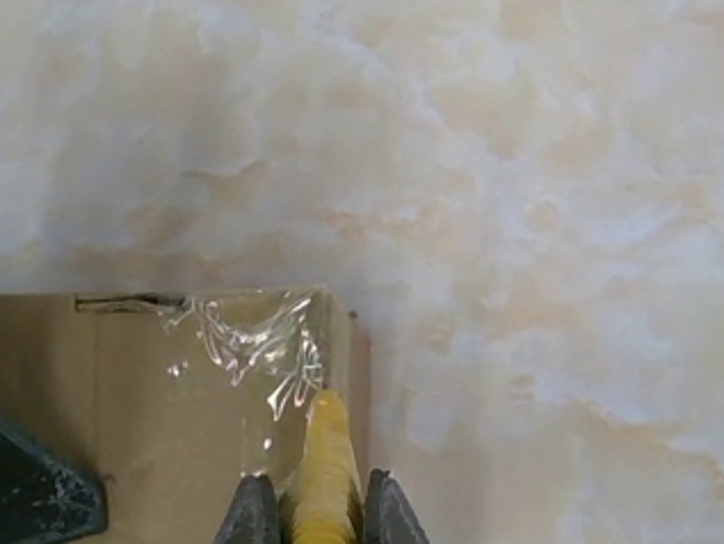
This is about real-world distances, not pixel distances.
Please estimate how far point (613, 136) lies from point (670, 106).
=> 19 mm
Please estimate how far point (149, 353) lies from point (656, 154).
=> 161 mm
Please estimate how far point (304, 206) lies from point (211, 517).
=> 113 mm
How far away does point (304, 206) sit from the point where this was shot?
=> 288 mm
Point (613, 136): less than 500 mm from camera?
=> yes
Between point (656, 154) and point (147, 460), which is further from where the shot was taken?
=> point (656, 154)
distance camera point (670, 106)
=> 278 mm
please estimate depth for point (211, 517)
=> 208 mm
